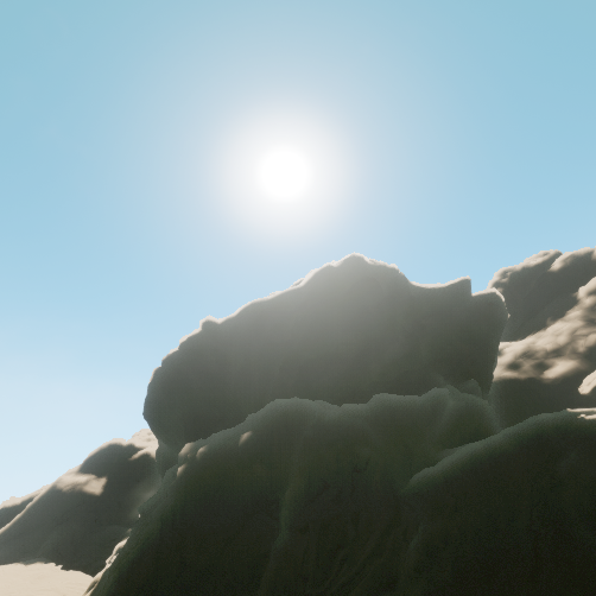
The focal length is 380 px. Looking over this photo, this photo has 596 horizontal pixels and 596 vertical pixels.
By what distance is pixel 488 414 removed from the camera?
3218cm

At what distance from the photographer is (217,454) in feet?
70.0

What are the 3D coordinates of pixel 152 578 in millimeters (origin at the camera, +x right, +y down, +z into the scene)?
(-7398, 14390, 19027)

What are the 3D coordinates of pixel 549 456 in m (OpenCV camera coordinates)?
(12.34, 7.89, 18.05)

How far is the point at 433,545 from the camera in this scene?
16992 millimetres

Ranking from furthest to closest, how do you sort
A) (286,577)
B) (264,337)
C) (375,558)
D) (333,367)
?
(264,337)
(333,367)
(375,558)
(286,577)

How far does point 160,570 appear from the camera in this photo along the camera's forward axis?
19.3 m

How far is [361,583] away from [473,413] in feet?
56.0

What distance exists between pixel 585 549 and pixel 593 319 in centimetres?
8057

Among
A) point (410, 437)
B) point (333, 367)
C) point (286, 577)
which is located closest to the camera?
point (286, 577)

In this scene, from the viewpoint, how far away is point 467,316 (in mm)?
49692

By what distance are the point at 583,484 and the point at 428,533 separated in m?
6.94

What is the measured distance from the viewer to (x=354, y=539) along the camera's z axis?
18.3m

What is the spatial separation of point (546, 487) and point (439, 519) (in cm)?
504

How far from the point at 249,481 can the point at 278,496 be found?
2.02 meters

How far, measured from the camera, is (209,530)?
19698 millimetres

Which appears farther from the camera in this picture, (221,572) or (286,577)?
(221,572)

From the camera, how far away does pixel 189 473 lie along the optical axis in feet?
70.0

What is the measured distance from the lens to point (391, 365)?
42.7 metres

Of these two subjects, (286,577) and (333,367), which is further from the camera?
(333,367)

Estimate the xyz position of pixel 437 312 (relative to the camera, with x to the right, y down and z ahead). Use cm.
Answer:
(1801, 219, 4849)

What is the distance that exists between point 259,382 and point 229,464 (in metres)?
21.5

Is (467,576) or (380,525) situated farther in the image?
(380,525)
